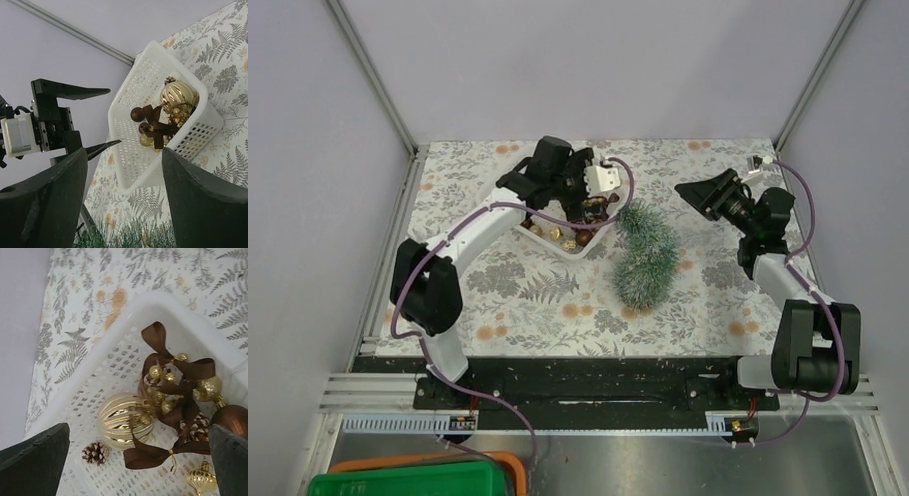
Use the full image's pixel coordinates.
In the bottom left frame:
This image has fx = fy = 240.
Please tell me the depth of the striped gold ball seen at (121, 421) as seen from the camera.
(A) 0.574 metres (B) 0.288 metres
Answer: B
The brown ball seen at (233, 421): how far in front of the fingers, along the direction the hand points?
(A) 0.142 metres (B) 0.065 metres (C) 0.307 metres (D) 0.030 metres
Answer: B
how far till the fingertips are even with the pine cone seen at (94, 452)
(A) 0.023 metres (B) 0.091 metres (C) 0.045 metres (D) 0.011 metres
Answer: B
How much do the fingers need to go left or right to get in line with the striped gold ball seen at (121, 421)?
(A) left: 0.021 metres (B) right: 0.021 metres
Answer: A
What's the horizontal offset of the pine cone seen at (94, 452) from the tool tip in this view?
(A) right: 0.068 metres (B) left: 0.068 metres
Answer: B
